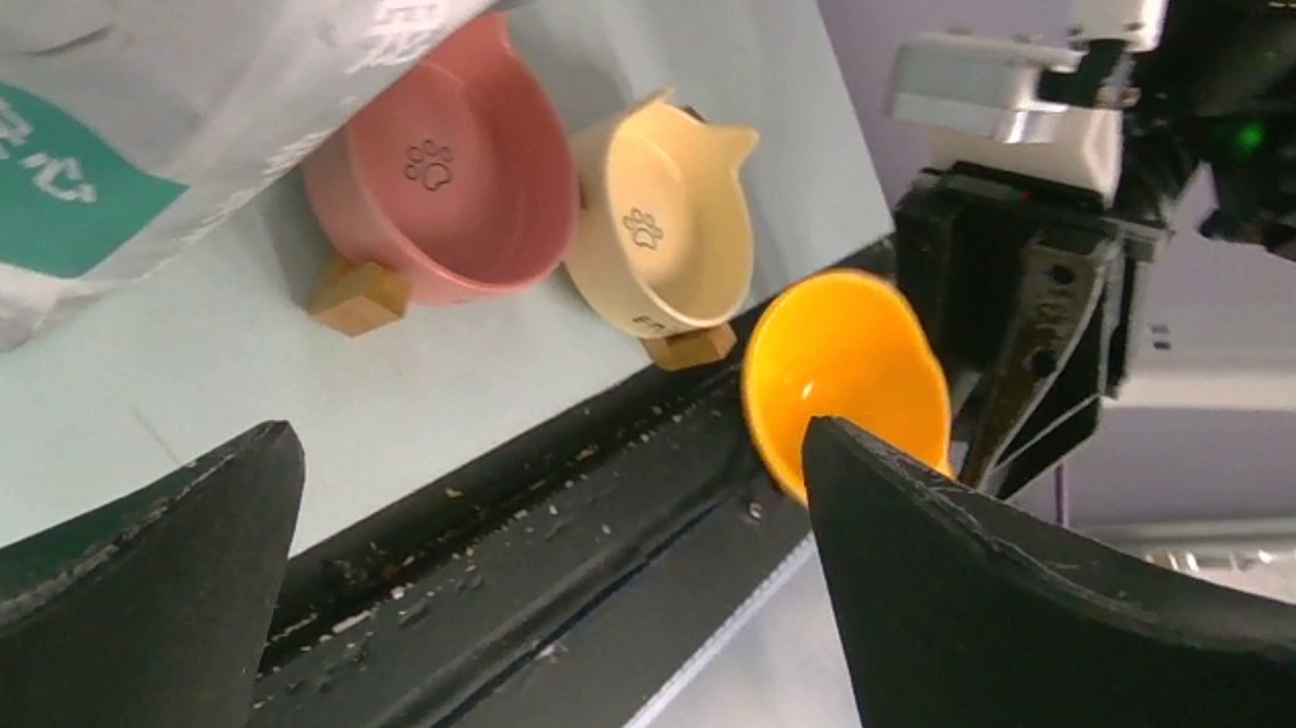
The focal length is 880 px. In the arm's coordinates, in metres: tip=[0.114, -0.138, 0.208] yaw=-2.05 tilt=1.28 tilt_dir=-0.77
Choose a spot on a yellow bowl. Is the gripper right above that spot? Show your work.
Yellow bowl: pixel (841, 364)
Where the gripper would land: (125, 505)
Gap right in the image ~ 0.115 m
Gap up in the image ~ 0.032 m
Image right, in the arm's axes = (cos(yaw), sin(yaw)) = (cos(-2.05), sin(-2.05)) = (-0.461, -0.887)
Image up, in the arm's axes = (-sin(yaw), cos(yaw)) = (0.887, -0.461)
Move = gap right * image right + gap up * image up = 0.115 * (-0.461, -0.887) + 0.032 * (0.887, -0.461) = (-0.025, -0.117) m
Target = tip + move = (0.114, -0.138) + (-0.025, -0.117) = (0.089, -0.255) m
Distance to move = sqrt((-0.025)**2 + (-0.117)**2) = 0.120 m
Lined up (within 0.02 m)? 0.120 >= 0.02, so no
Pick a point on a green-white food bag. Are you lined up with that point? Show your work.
Green-white food bag: pixel (50, 78)
Where the gripper would land: (125, 505)
Gap right in the image ~ -0.070 m
Gap up in the image ~ 0.068 m
Image right, in the arm's axes = (cos(yaw), sin(yaw)) = (cos(-2.05), sin(-2.05)) = (-0.461, -0.887)
Image up, in the arm's axes = (-sin(yaw), cos(yaw)) = (0.887, -0.461)
Move = gap right * image right + gap up * image up = -0.070 * (-0.461, -0.887) + 0.068 * (0.887, -0.461) = (0.093, 0.031) m
Target = tip + move = (0.114, -0.138) + (0.093, 0.031) = (0.207, -0.107) m
Distance to move = sqrt(0.093**2 + 0.031**2) = 0.098 m
Lined up (within 0.02 m)? 0.098 >= 0.02, so no
